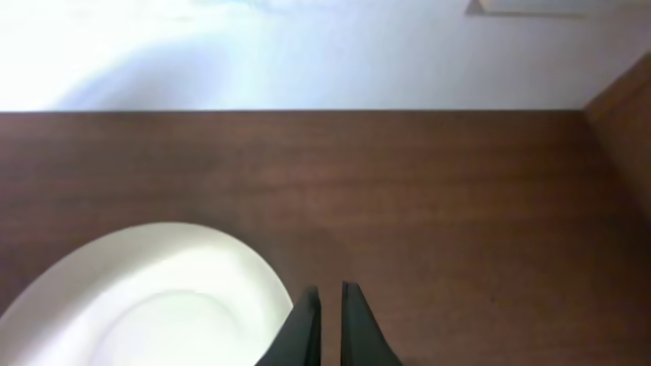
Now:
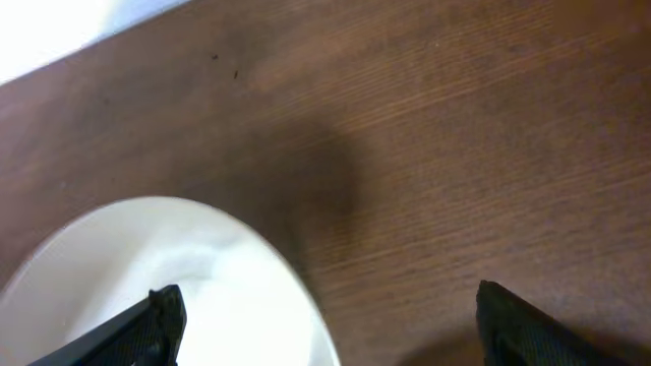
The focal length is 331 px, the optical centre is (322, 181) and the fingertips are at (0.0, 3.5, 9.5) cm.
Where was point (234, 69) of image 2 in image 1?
[253, 166]
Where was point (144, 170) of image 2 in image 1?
[163, 212]
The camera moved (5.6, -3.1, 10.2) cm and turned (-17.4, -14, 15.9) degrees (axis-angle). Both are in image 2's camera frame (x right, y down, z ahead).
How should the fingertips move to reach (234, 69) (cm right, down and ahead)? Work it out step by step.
In image 1: (253, 166)
Lens distortion: small
With the camera's turn undone = (253, 166) rotated by (17.4, 14, -15.9) degrees = (317, 72)
Disparity in x = 317 - 234 = 83 px
Pixels from centre = 317 - 322 = -5 px
Depth = (focal length × move right - pixels from centre × move ahead) / disparity = (331 × 5.6 - (-5) × 10.2) / 83 = (1853.6 - (-51)) / 83 = 1904.6 / 83 = 22.9 cm
Right of the camera = (x - centre x) × depth / focal length = (234 - 322) × 22.9 / 331 = -6.1 cm
Down from the camera = (y - centre y) × depth / focal length = (69 - 181) × 22.9 / 331 = -7.7 cm
Offset = (right, down, depth) - fingertips = (-6.1, -7.7, 22.9) - (0.0, 3.5, 9.5) = (-6.1, -11.2, 13.4) cm
If I closed now, would that point be between the fingertips? no
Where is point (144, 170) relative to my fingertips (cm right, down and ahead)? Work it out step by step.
In image 1: (163, 212)
Lens distortion: small
With the camera's turn undone = (163, 212) rotated by (17.4, 14, -15.9) degrees = (253, 142)
Disparity in x = 253 - 144 = 109 px
Pixels from centre = 253 - 322 = -69 px
Depth = (focal length × move right - pixels from centre × move ahead) / disparity = (331 × 5.6 - (-69) × 10.2) / 109 = (1853.6 - (-703.8)) / 109 = 2557.4 / 109 = 23.5 cm
Right of the camera = (x - centre x) × depth / focal length = (144 - 322) × 23.5 / 331 = -12.6 cm
Down from the camera = (y - centre y) × depth / focal length = (170 - 181) × 23.5 / 331 = -0.8 cm
Offset = (right, down, depth) - fingertips = (-12.6, -0.8, 23.5) - (0.0, 3.5, 9.5) = (-12.6, -4.3, 14.0) cm
If I closed now, would that point be between the fingertips? no
